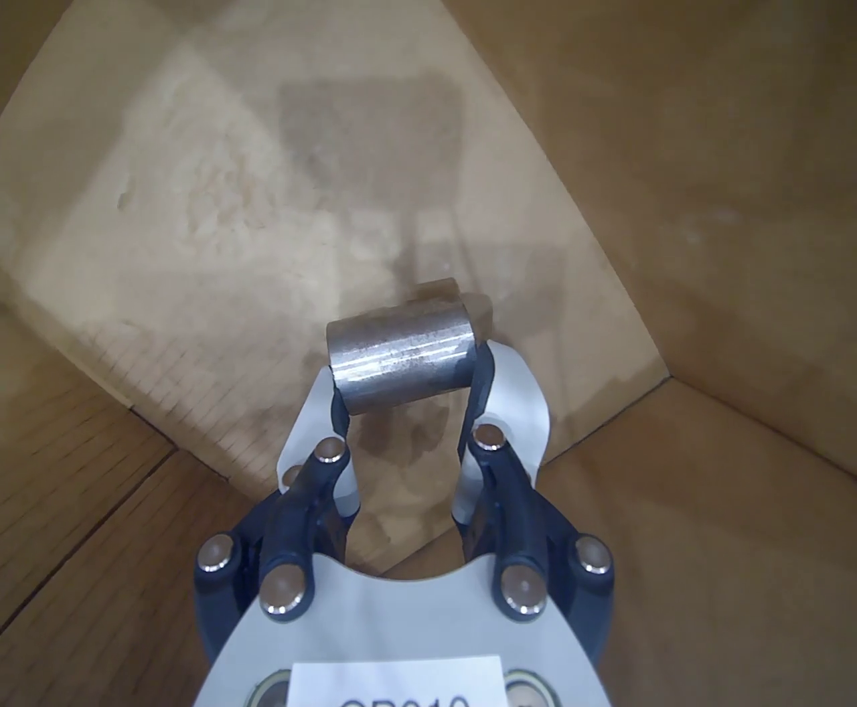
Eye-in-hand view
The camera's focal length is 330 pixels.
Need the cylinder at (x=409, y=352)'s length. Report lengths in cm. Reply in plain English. Measured along its longest side, the cylinder at (x=409, y=352) is about 5.0 cm.
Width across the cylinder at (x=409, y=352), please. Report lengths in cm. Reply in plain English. Side to side, the width of the cylinder at (x=409, y=352) is about 3.4 cm.
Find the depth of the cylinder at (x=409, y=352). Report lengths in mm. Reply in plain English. Seen from the camera, the cylinder at (x=409, y=352) lies at a depth of 111 mm.
